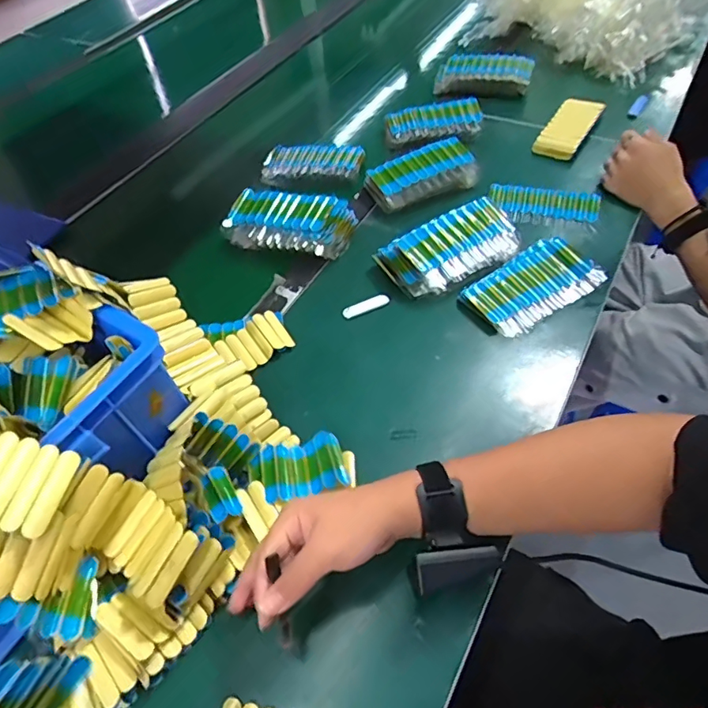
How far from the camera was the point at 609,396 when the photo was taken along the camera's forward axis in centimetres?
87.7

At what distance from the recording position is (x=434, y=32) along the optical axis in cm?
235.5

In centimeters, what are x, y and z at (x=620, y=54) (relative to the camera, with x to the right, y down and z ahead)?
(48.2, -54.0, 89.7)

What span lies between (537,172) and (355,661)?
0.78 metres

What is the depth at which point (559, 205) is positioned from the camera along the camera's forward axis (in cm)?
72.6

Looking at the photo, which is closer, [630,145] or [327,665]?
[327,665]

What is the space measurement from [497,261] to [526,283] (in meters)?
0.05

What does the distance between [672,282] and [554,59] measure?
500 millimetres

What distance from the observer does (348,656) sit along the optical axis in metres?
0.41

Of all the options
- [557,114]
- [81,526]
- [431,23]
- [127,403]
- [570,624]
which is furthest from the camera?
[431,23]

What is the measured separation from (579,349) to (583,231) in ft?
0.71

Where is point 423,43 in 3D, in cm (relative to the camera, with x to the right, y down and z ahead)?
(33.8, -151.4, 242.5)

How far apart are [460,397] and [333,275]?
0.23m

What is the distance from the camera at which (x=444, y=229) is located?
0.65m

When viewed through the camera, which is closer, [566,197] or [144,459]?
[144,459]

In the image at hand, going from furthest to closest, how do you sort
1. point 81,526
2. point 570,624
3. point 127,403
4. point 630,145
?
point 630,145, point 570,624, point 127,403, point 81,526

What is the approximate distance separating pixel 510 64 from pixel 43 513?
97.5cm

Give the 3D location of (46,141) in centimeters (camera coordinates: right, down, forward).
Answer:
(-108.3, -74.9, 174.8)

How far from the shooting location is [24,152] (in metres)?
1.82

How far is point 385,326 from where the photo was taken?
2.037 feet

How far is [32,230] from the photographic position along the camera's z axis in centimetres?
78.9

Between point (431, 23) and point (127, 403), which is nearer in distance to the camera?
point (127, 403)

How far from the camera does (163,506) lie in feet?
1.44
